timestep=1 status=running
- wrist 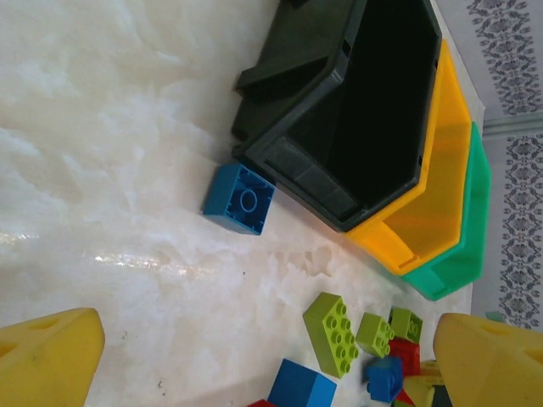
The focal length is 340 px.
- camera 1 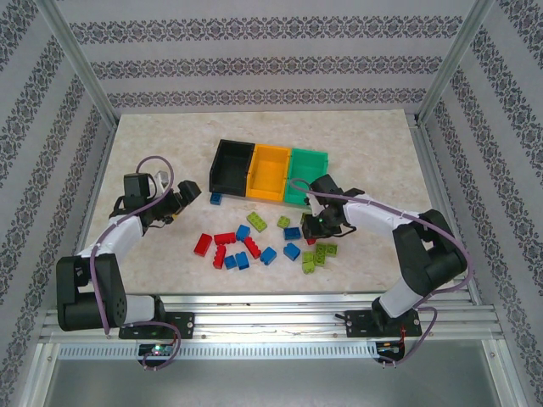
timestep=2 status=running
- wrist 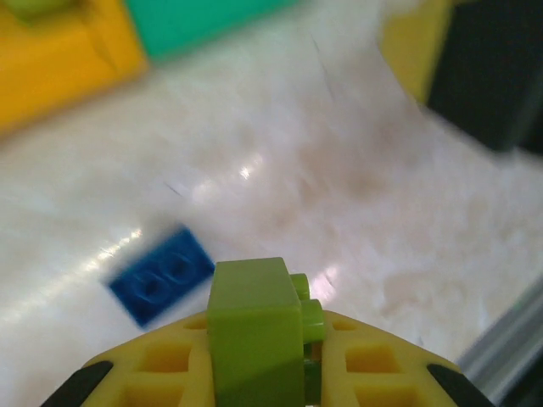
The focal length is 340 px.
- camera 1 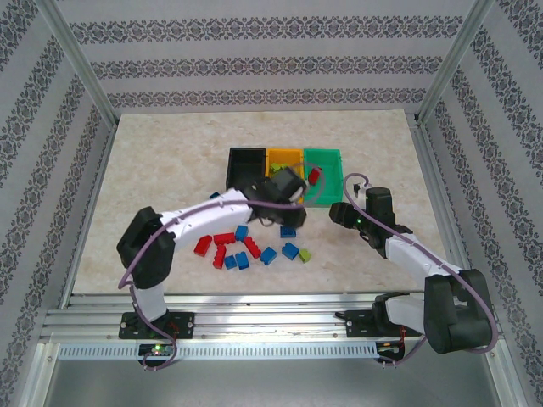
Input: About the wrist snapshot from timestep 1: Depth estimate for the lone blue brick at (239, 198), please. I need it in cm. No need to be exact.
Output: 19
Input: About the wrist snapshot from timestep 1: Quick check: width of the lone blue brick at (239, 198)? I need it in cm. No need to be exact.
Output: 4
